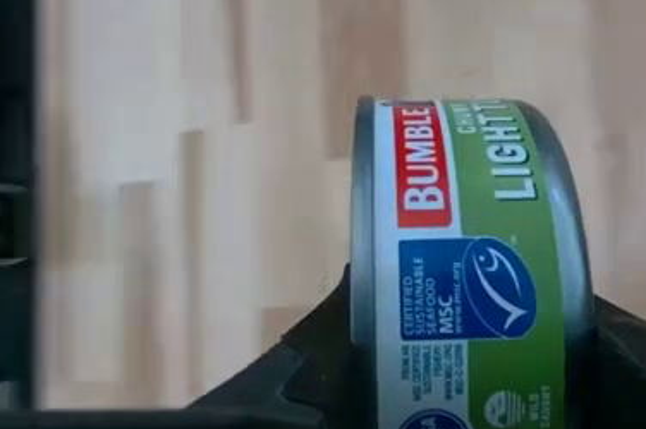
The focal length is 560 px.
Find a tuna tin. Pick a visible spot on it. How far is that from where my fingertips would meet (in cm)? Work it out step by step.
Where the fingertips would meet: at (460, 294), depth ~ 10.9 cm
Tuna tin: at (473, 299), depth ~ 7.8 cm
Ahead = object depth - fingertip depth = 7.8 - 10.9 = -3.1 cm
Right of the fingertips ~ -0.1 cm
Down from the fingertips ~ -0.5 cm
Total distance = sqrt(ahead**2 + right**2 + down**2) = sqrt((-3.1)**2 + (-0.1)**2 + (-0.5)**2) = 3.1 cm
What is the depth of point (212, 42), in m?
0.318
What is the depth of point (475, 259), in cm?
8.0
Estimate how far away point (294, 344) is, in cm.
7.4
